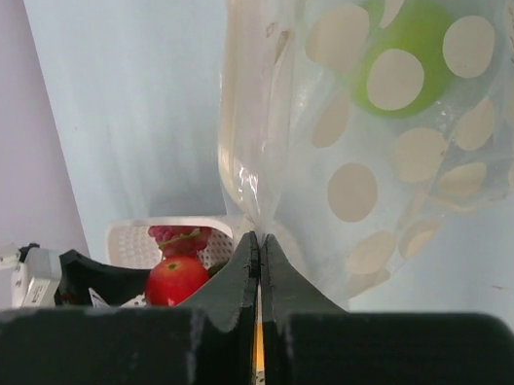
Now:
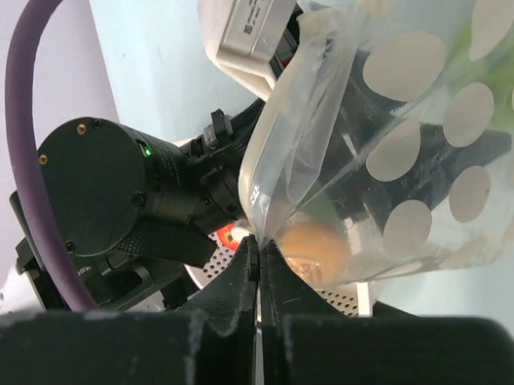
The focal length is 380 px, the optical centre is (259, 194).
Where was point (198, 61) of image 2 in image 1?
[146, 144]
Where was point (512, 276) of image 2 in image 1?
hidden
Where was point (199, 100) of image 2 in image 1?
[148, 178]
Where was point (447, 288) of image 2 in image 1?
hidden
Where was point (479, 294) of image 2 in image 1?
hidden
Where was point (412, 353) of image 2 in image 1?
on the gripper
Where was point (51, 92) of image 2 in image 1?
[2, 164]
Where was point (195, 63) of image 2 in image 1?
[143, 145]
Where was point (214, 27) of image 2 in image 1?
moved
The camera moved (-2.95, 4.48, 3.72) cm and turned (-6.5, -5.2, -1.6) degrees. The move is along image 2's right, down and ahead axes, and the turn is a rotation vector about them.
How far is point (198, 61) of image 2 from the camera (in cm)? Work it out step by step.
Match in image 1: (146, 144)
Lens distortion: small
With the camera's turn undone = (146, 144) rotated by (6.5, 5.2, 1.6) degrees = (183, 98)
Shift in y = 98 − 61 = 37 px
Pixels from centre = 98 − 194 = -96 px
Depth = (focal length × move down − pixels from centre × move ahead) / shift = (380 × 4.48 − (-96) × 3.72) / 37 = (1702.4 − (-357.12)) / 37 = 2059.52 / 37 = 55.7 cm
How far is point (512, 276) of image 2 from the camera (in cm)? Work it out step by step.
Match in image 1: hidden, so can't triangulate
Estimated depth ≈ 32.0 cm
